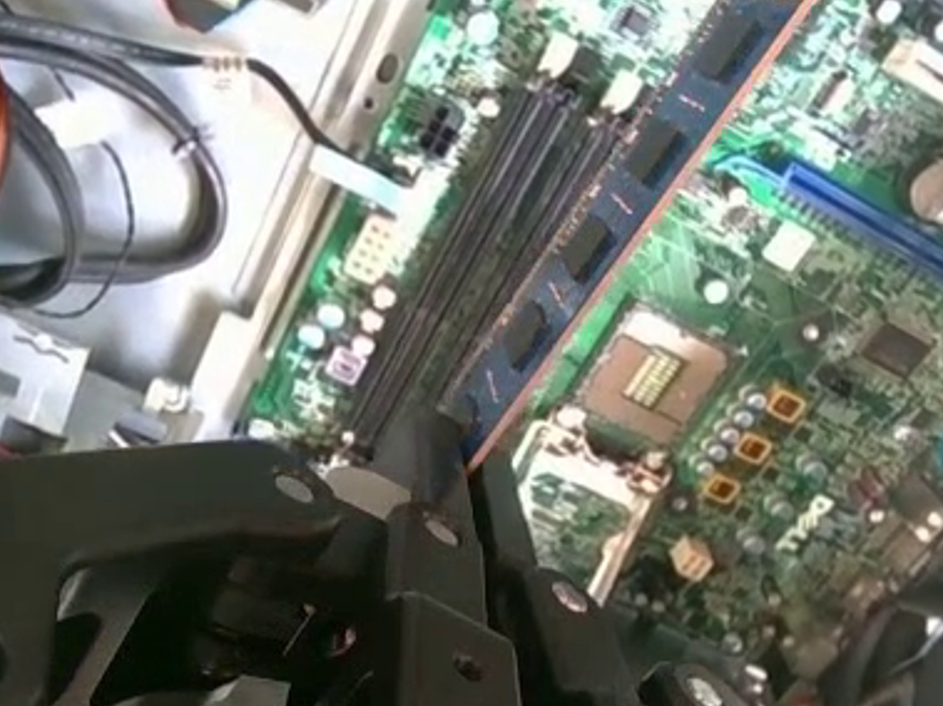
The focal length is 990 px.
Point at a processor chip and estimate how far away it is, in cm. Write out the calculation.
Position in the image: (658, 371)
Endpoints: (626, 428), (683, 329)
Apparent span = √((683 - 626)² + (428 - 329)²) = 114 px
True span ≈ 3.9 cm
Depth = focal length · true span / apparent span = 990 · 3.9 / 114 = 33.9 cm
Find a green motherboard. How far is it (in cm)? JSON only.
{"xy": [847, 339], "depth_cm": 32.8}
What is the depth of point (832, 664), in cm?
33.7
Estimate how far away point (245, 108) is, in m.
0.308
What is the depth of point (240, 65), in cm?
29.2
